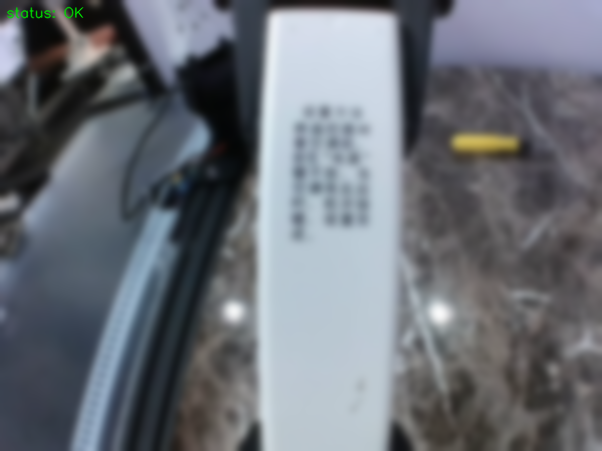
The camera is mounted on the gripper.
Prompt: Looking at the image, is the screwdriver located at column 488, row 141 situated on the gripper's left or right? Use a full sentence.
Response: To reach the screwdriver located at column 488, row 141, the hand has to go right.

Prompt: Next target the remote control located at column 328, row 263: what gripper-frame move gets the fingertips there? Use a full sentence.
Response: To land the fingertips on the remote control located at column 328, row 263, translate the gripper 0.0 cm to the right, 5.6 cm up and 0.1 cm back.

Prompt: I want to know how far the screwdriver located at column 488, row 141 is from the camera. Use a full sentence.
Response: The distance between the lens and the screwdriver located at column 488, row 141 is 38.6 cm.

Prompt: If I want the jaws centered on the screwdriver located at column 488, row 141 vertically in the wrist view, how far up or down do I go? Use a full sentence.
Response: Aligning the fingers with the screwdriver located at column 488, row 141, as seen in the wrist camera, takes a vertical move of 4.1 cm up.

